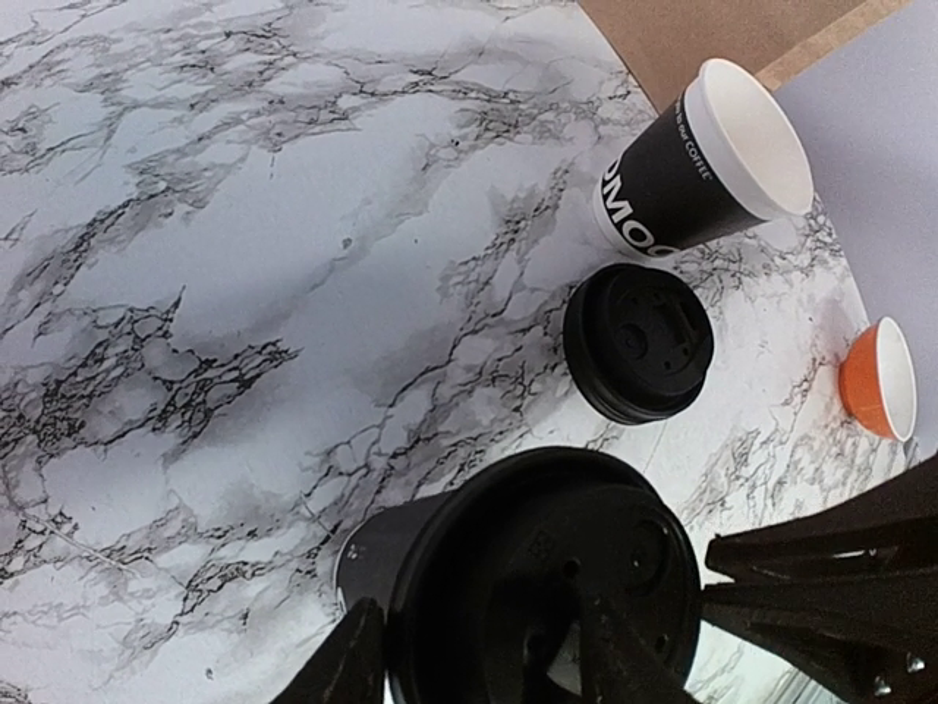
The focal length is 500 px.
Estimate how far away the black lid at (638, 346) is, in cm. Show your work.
Real size ≈ 8.4 cm
Endpoints: (638, 266), (638, 423)
Size in pixels = 423 − 266 = 157 px
Depth = focal length × real size ÷ size in pixels = 500 × 8.4 ÷ 157 = 26.8 cm
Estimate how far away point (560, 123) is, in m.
0.290
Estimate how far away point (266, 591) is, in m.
0.175
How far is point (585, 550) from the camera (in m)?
0.097
